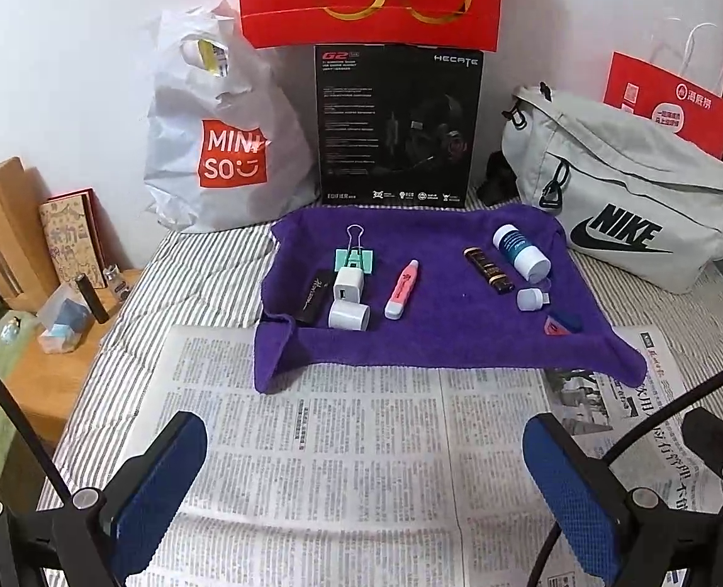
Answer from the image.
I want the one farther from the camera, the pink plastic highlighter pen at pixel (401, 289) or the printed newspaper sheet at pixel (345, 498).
That would be the pink plastic highlighter pen.
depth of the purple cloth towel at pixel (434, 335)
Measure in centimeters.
Estimated at 32 centimeters.
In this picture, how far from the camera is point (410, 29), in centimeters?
37 centimeters, roughly.
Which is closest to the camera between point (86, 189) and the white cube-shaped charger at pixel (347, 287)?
Pretty sure it's the white cube-shaped charger at pixel (347, 287).
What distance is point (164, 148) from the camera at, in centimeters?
Point (164, 148) sits about 43 centimeters away.
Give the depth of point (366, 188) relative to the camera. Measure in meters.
Maybe 0.54 meters.
